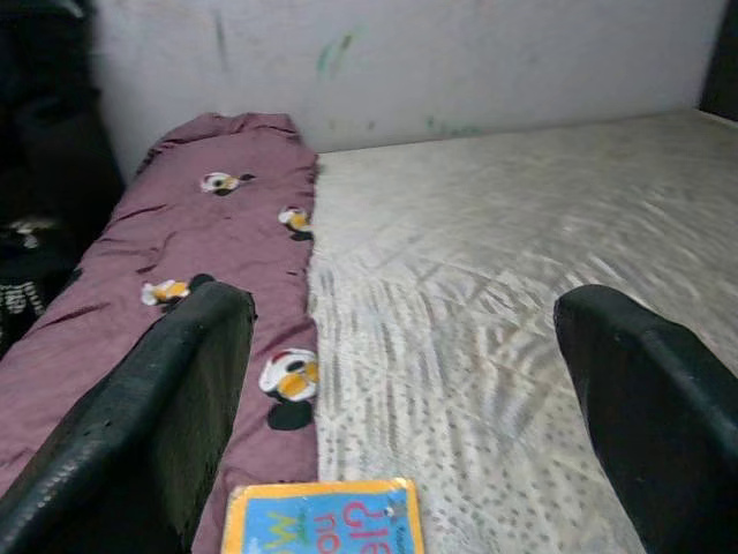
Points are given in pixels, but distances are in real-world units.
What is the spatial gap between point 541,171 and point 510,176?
8.1 cm

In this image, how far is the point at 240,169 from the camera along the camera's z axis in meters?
1.185

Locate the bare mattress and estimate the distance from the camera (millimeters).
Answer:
[519, 266], 798 millimeters

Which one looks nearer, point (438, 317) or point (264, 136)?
point (438, 317)

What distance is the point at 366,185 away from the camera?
3.791ft

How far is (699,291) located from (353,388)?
1.748 ft

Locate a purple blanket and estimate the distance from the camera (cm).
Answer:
(174, 255), 89.0 cm

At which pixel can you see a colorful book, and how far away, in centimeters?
(324,521), 43.9 centimeters

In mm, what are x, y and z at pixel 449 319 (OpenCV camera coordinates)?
(120, 67, 694)

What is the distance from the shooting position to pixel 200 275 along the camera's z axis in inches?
32.62

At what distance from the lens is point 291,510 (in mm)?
445

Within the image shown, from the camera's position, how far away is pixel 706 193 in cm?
96.8

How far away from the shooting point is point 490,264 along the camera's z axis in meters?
0.809

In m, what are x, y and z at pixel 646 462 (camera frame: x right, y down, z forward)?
(0.043, 0.029, 0.073)

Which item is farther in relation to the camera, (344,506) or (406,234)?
(406,234)

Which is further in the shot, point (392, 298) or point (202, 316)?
point (392, 298)

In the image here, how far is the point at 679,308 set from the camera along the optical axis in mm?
668

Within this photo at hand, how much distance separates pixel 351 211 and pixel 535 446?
0.654 meters

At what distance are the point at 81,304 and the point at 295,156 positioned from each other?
621 millimetres

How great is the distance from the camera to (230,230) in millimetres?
949
